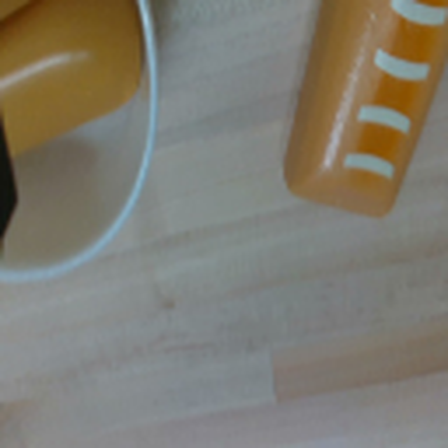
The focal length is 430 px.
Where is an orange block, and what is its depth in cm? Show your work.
Pixel: (369, 96)
Edges: (306, 84), (425, 112)
Span in the image = sqrt((425 - 306)^2 + (112 - 84)^2) = 122 px
True span: about 4.4 cm
Distance from the camera = focal length * true span / span in the image = 430 * 4.4 / 122 = 15.5 cm
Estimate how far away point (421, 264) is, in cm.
22.6
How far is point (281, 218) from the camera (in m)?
0.211
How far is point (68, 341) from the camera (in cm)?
24.4
